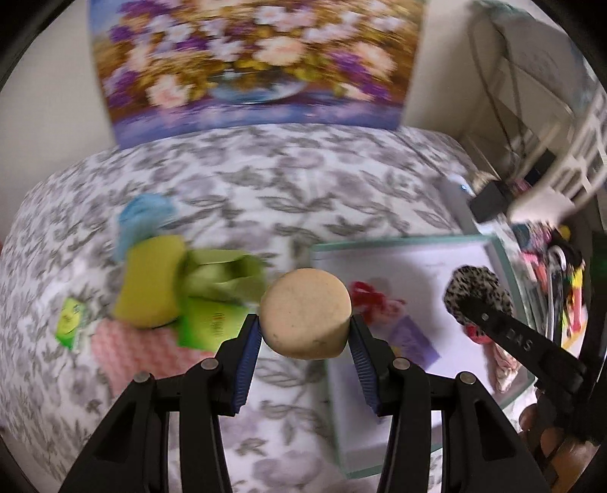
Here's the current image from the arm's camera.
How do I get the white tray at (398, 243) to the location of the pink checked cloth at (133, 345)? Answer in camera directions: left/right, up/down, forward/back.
Left: 27.5 cm; down: 10.3 cm; back: 7.1 cm.
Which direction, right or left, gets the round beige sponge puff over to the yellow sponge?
Left.
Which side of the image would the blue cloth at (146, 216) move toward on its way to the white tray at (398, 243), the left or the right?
Right.
